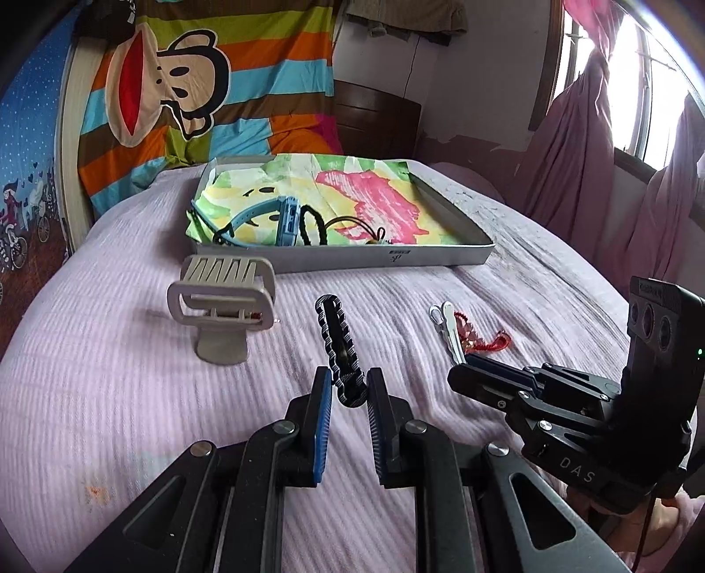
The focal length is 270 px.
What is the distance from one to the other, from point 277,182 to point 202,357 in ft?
0.99

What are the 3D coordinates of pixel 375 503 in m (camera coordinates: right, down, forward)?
(0.013, 0.090, 0.101)

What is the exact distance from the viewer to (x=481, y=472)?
0.06 m

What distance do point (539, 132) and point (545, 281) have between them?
3.334ft

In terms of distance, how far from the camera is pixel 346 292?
220 millimetres

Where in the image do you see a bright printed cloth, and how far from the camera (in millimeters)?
(353, 194), 385 millimeters

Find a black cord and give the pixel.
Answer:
[349,218]

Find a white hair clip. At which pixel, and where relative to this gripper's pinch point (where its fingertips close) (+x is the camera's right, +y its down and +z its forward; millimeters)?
(446,324), offset (79, -21, 78)

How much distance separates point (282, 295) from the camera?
0.20 m

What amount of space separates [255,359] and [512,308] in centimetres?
25.0

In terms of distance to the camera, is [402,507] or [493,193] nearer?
[402,507]

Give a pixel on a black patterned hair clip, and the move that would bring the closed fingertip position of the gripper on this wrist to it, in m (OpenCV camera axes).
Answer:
(338,348), offset (-0.004, -0.016, -0.007)

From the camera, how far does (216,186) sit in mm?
309

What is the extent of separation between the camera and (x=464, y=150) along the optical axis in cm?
124.6

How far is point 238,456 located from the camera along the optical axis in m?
0.07

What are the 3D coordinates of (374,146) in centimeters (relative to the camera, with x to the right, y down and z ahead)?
(16.7, -101.7, 150.1)

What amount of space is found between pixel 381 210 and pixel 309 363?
0.922ft

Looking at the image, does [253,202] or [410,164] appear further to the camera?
[410,164]

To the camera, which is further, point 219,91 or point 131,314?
point 219,91

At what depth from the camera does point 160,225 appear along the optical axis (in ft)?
0.70

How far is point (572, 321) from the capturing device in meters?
0.24

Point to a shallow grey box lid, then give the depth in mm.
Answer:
(396,256), 257 mm

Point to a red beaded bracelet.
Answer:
[482,341]
